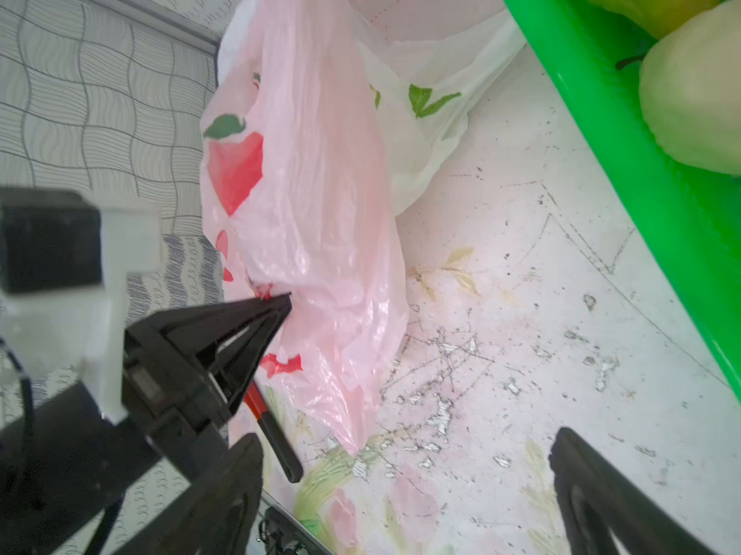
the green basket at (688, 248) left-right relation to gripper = Right
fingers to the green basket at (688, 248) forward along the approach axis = 4.7 cm
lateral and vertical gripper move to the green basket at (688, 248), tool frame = 10.6 cm right, 4.2 cm up
